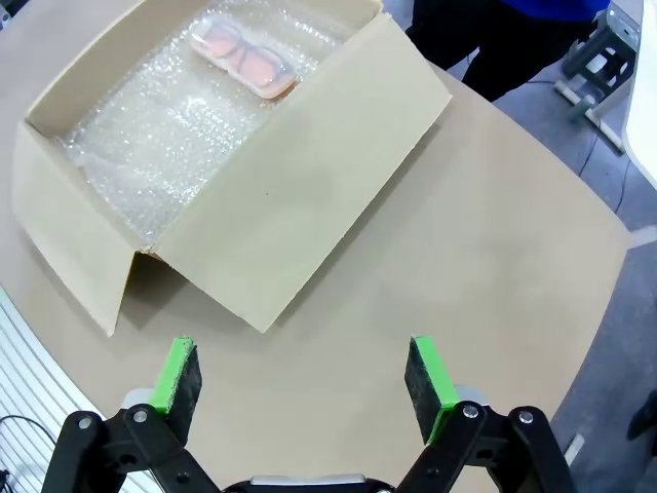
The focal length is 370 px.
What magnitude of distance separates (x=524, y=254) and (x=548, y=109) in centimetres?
135.2

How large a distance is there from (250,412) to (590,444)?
1.512 meters

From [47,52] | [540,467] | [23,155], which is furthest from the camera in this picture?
[47,52]

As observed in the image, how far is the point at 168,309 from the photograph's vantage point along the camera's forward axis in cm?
37.5

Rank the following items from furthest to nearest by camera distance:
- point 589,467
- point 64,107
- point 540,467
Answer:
point 589,467 > point 64,107 > point 540,467

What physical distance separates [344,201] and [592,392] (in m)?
1.446

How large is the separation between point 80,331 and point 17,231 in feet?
0.596

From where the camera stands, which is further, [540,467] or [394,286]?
[394,286]

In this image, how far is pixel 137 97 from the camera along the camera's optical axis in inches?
16.12

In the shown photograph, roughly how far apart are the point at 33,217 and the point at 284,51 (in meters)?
0.364

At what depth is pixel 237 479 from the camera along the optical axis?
344mm

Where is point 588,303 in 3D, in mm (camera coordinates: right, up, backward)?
(330, -63, -391)

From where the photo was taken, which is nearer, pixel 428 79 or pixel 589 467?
pixel 428 79

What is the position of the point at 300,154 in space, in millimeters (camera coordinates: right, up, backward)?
(-26, 90, -330)

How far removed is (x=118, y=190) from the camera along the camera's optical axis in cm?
37.8

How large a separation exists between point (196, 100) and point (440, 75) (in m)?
0.316

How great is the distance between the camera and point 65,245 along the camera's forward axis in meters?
0.317

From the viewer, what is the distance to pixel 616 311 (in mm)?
1215

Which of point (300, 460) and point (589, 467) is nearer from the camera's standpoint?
point (300, 460)

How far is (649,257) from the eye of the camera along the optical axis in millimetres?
1260

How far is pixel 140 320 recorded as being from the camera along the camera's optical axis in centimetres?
37.2

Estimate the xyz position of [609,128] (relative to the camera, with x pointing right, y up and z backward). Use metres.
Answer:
(1.294, 0.575, -1.306)

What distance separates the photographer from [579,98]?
1316 millimetres
